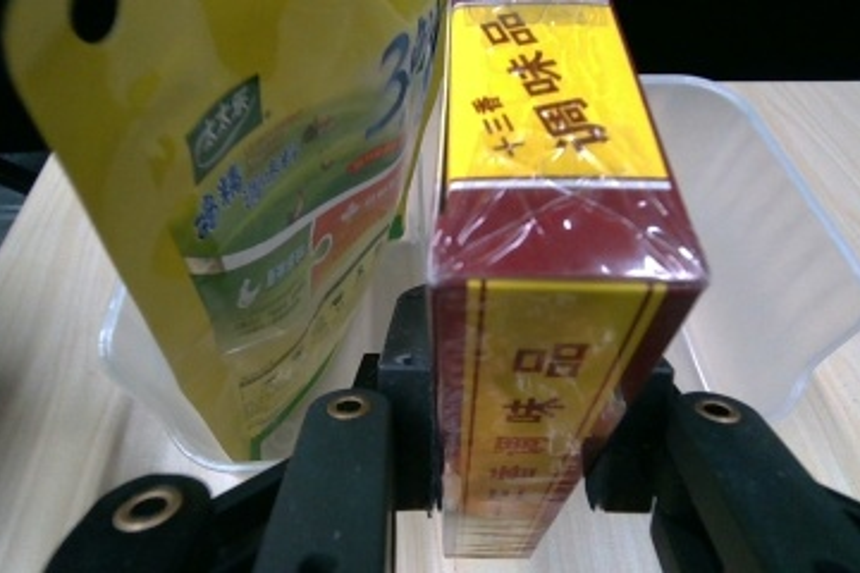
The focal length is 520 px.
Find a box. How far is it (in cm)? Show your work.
Position in the image: (555, 297)
Opposite edges: (428, 279), (705, 279)
Size in the image = 705 - 428 = 277 px
True size ≈ 2.4 cm
Depth = focal length · true size / size in the image = 520 · 2.4 / 277 = 4.5 cm
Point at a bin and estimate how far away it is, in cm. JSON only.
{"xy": [782, 261], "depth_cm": 20.4}
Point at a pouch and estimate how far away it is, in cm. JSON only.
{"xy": [268, 204], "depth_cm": 10.1}
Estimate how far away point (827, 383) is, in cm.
25.2
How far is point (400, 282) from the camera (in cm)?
27.1
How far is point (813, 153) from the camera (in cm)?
35.5
